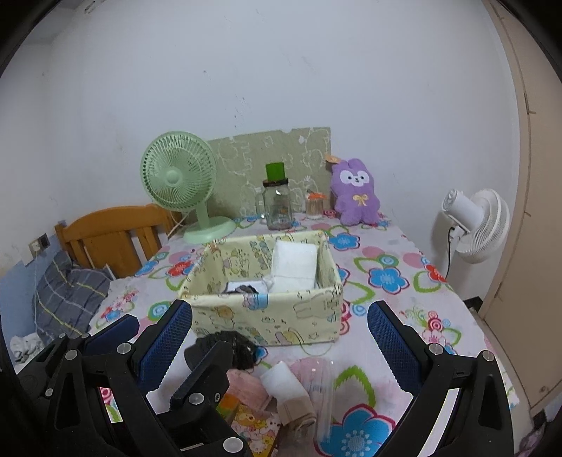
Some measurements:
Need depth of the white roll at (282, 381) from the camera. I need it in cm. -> 19.6
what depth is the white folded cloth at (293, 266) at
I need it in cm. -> 32.9
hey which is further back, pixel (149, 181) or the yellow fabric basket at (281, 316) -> pixel (149, 181)
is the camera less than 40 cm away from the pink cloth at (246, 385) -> Yes.
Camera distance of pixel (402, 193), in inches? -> 27.2
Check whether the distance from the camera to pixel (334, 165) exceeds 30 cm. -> Yes.
